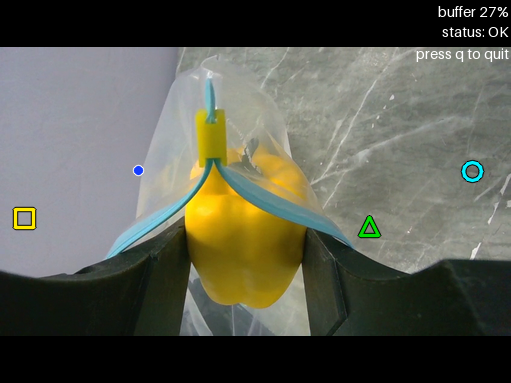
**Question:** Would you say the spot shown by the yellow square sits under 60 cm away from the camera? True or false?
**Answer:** True.

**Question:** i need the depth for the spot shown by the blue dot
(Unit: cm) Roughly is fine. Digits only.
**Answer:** 53

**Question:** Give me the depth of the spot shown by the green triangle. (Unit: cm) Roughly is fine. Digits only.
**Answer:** 26

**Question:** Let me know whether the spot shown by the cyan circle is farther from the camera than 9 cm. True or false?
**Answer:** True.

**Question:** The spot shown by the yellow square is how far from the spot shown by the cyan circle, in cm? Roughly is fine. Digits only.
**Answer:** 59

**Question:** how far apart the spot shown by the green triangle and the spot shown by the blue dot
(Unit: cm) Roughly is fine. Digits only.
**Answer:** 45

